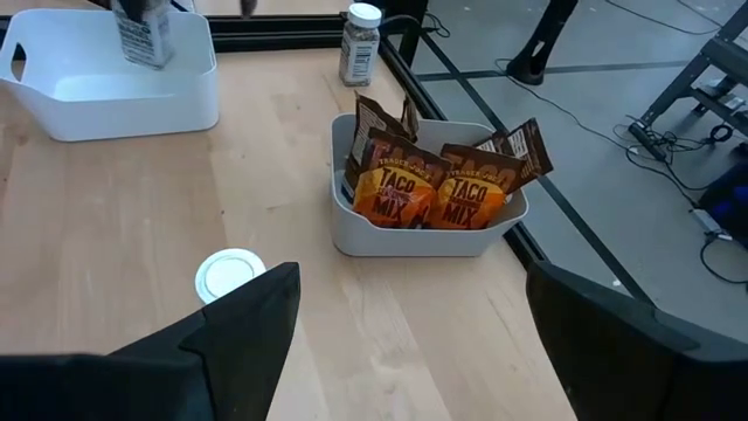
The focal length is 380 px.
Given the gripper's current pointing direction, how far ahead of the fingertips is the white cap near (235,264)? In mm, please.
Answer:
~126 millimeters.
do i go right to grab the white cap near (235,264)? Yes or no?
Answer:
No.
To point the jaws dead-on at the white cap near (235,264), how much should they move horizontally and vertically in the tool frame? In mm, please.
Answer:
Left by 104 millimeters / down by 65 millimeters.
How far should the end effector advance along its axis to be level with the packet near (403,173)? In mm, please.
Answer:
~248 millimeters.
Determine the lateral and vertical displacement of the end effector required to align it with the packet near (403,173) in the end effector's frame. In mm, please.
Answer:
Right by 15 millimeters / down by 35 millimeters.
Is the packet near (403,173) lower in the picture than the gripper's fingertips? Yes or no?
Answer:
No.
